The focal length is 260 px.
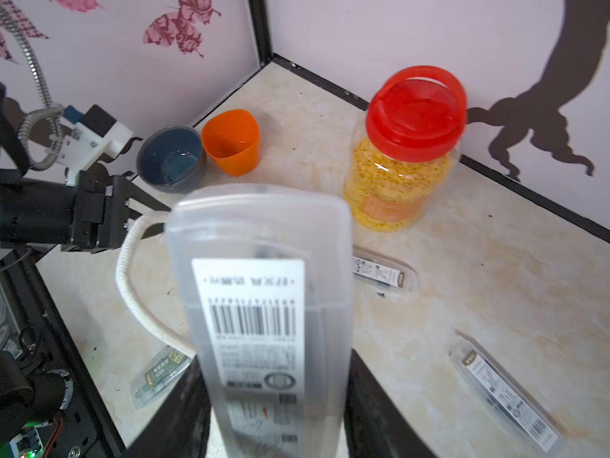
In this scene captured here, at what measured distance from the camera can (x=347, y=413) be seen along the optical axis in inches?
3.42

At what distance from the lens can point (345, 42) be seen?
54.8 centimetres

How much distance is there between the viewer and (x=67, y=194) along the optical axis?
8.70 inches

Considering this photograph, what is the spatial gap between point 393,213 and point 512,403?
10.46 inches

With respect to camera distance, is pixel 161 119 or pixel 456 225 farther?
pixel 161 119

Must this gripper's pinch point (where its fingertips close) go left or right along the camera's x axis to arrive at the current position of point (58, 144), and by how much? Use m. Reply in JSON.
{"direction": "left", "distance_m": 0.244}

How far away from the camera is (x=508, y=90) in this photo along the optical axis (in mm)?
434

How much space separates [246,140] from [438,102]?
373 mm

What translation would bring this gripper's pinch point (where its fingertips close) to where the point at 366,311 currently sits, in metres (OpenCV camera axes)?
(0.105, 0.074, 0.329)

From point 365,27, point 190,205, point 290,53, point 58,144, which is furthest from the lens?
point 290,53

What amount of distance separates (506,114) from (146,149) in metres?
0.664

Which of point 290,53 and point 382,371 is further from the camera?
point 290,53

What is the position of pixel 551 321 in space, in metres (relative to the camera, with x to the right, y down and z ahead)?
(0.353, 0.124, 0.417)

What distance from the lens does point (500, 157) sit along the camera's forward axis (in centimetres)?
51.1

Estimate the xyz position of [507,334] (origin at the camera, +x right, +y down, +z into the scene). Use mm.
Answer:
(290, 142, 410)

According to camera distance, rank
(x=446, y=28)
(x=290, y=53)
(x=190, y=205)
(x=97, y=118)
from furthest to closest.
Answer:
(x=290, y=53)
(x=446, y=28)
(x=97, y=118)
(x=190, y=205)

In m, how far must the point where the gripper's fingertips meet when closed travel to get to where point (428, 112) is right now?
0.313

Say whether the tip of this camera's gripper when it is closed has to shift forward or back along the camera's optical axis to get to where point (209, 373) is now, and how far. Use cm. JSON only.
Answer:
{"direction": "back", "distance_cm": 2.3}

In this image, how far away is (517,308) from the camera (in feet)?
1.392

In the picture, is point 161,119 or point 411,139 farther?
point 161,119

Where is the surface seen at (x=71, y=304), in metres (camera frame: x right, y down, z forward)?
(-0.438, 0.132, 0.437)

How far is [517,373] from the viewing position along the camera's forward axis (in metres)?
0.392

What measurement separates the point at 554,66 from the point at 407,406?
47.8cm

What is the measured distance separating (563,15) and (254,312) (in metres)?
0.510

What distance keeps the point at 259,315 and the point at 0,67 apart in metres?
0.613

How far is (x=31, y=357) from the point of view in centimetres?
38.6

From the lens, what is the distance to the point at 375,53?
1.718 feet
